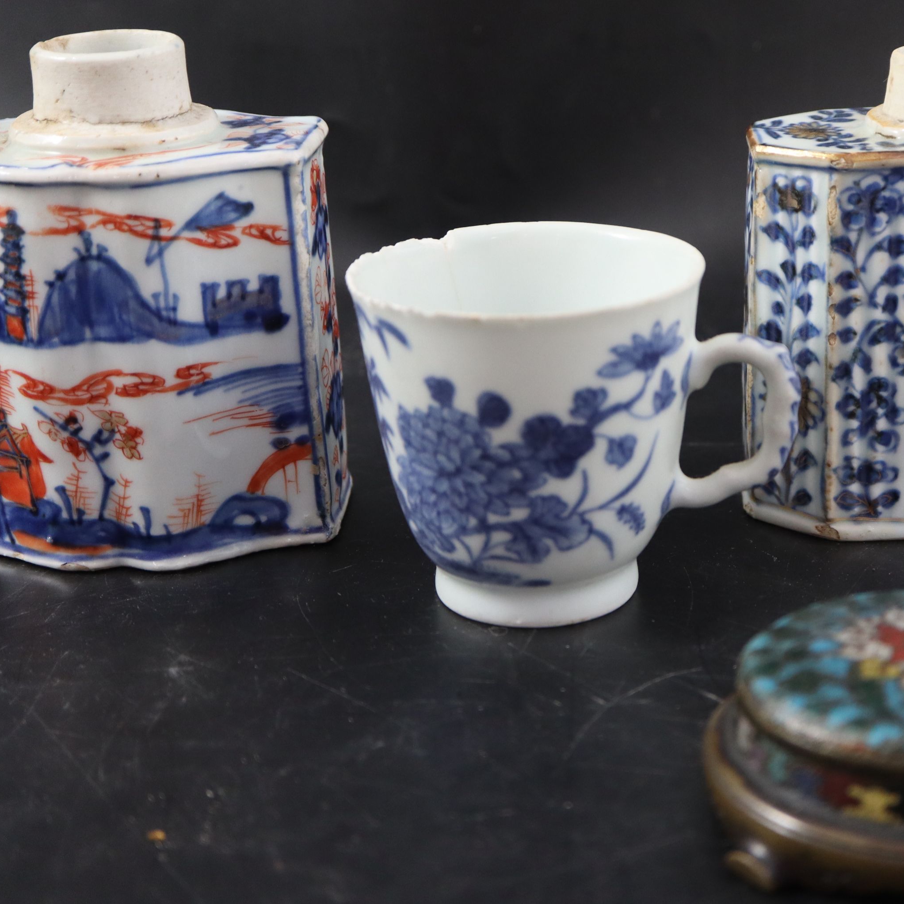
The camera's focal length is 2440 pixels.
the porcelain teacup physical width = 75 mm.
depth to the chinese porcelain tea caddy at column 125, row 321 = 474 mm.
